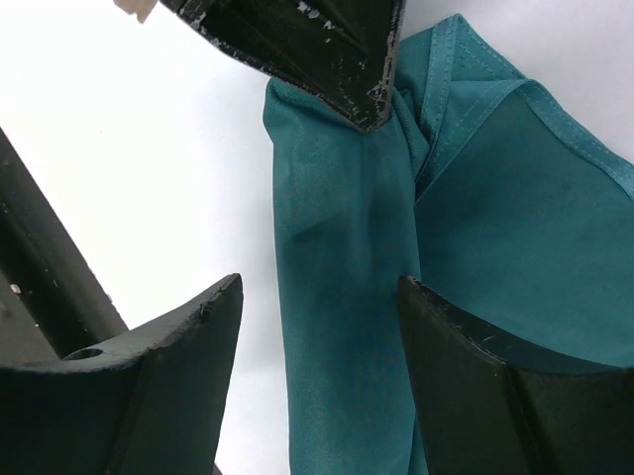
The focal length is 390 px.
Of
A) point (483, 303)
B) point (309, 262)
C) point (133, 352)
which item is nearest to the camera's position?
point (133, 352)

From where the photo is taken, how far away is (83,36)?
185 mm

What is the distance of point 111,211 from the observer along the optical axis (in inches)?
7.72

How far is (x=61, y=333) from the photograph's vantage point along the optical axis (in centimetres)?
21.0

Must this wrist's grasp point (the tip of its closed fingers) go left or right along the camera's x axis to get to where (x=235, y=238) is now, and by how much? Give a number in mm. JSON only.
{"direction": "left", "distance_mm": 39}

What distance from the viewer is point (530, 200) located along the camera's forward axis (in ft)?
0.559

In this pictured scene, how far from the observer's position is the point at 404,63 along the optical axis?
16.5 centimetres

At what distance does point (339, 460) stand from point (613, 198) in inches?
6.32

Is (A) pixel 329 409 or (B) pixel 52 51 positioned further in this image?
(B) pixel 52 51

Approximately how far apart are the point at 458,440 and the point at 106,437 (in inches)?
2.77

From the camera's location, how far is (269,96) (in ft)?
0.509

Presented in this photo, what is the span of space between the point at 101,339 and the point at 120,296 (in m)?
0.031

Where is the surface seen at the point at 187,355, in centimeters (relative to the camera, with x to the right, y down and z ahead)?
(-3.1, 2.8, 9.3)

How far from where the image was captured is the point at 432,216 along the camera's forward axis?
0.173 m

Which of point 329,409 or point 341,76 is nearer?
point 341,76

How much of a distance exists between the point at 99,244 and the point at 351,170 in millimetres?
137

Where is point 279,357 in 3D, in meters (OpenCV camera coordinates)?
(-0.019, 0.061, 0.198)

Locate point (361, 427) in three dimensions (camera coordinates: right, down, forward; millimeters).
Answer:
(18, 78, 158)

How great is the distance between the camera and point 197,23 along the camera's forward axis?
0.117 m

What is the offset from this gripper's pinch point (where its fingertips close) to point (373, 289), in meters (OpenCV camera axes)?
(0.024, 0.004, 0.006)

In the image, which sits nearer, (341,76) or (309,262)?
(341,76)

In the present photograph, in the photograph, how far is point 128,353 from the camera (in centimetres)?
7.7

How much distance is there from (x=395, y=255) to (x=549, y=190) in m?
0.076

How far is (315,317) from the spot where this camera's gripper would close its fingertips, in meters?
0.018

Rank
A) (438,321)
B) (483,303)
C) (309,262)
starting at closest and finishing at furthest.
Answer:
(438,321), (309,262), (483,303)

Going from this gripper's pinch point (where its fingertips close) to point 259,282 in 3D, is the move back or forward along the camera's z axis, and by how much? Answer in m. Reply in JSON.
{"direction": "forward", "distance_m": 0.044}

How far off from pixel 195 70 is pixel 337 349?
14.1cm
